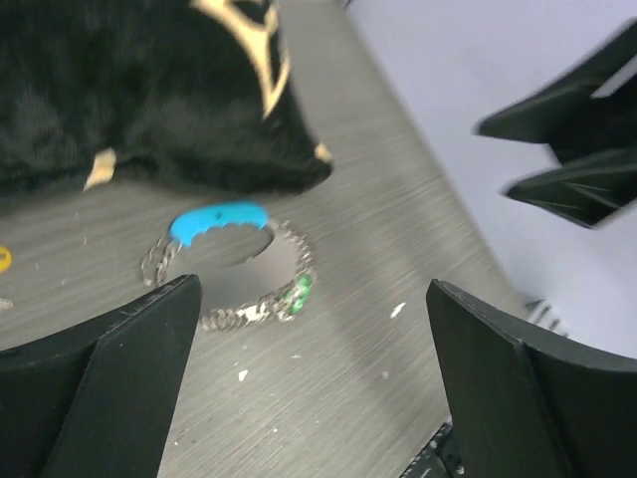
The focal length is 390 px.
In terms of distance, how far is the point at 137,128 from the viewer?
32.7 centimetres

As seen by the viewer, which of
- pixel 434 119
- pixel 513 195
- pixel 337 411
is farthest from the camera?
pixel 434 119

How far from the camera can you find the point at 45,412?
0.214 feet

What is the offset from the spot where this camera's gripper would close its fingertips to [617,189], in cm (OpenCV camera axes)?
(20.5, -5.2, 11.2)

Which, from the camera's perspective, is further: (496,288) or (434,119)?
(434,119)

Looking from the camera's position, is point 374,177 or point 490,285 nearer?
point 374,177

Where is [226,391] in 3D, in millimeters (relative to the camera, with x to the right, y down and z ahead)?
(-90, 147, 378)

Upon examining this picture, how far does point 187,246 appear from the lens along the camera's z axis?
0.413 metres

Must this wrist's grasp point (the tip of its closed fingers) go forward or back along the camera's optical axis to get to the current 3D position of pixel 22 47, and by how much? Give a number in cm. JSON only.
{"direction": "forward", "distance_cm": 9.1}

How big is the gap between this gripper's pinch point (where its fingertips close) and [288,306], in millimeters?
305

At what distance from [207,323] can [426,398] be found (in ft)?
0.985

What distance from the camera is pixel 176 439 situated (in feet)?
1.116

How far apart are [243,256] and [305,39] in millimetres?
423

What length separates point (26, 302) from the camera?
0.321m

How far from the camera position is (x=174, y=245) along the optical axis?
15.95 inches

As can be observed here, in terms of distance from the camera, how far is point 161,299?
0.116 m

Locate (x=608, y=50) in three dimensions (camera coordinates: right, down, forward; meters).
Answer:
(0.199, -0.131, 0.265)

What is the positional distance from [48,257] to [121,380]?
317 millimetres

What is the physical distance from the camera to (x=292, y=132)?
1.310 feet

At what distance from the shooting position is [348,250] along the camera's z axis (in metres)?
0.530

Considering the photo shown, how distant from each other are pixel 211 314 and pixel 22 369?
348 mm

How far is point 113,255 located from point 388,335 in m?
0.337

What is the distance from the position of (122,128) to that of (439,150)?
0.613 meters

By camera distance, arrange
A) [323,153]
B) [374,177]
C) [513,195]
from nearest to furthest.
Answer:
[513,195]
[323,153]
[374,177]

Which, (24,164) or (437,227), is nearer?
(24,164)

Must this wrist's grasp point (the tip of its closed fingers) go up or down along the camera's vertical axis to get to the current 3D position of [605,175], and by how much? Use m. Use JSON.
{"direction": "up", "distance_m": 0.058}

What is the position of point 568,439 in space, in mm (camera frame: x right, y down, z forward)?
(44, 35, 68)
